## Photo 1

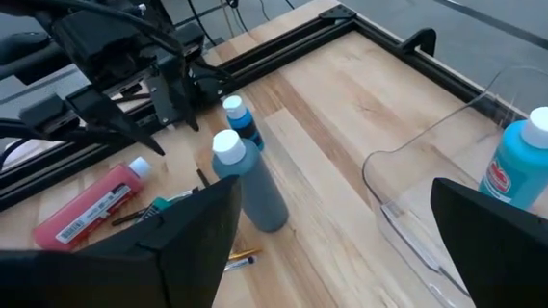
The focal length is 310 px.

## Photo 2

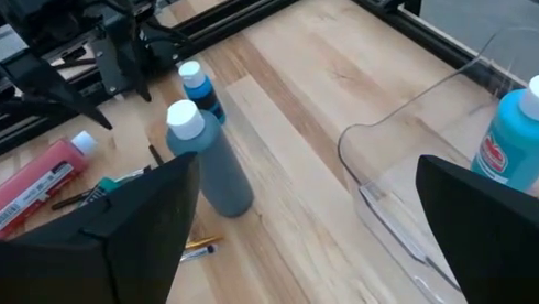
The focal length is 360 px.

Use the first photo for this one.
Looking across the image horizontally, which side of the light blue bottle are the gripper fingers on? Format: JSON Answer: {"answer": "left"}
